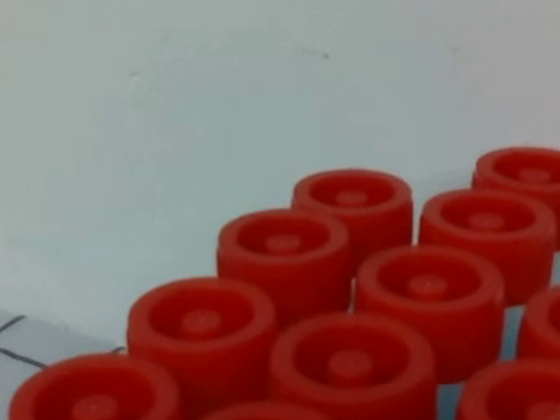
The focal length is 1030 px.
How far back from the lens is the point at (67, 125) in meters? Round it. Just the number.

0.35

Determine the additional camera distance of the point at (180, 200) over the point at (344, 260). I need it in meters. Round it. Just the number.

0.12

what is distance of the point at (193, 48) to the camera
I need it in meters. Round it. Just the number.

0.31

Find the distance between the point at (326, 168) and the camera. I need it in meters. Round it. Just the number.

0.30

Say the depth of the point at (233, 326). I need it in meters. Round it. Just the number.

0.20

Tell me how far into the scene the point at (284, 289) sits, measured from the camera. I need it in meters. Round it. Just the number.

0.21

